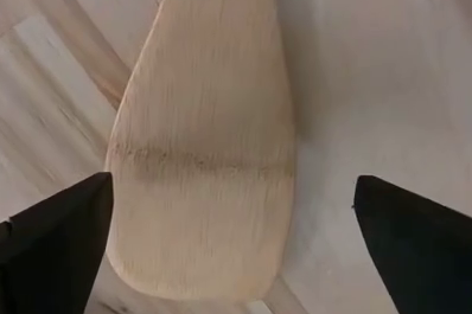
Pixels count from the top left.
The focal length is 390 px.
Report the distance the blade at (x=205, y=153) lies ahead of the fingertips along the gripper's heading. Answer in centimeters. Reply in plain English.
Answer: The gripper's remaining advance to be level with the blade at (x=205, y=153) is 1.0 cm.
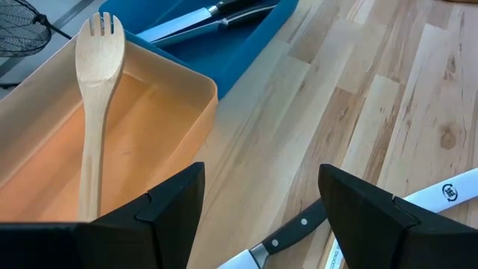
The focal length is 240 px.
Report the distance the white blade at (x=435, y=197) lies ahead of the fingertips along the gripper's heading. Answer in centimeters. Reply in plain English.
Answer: The gripper's remaining advance to be level with the white blade at (x=435, y=197) is 13.0 cm.
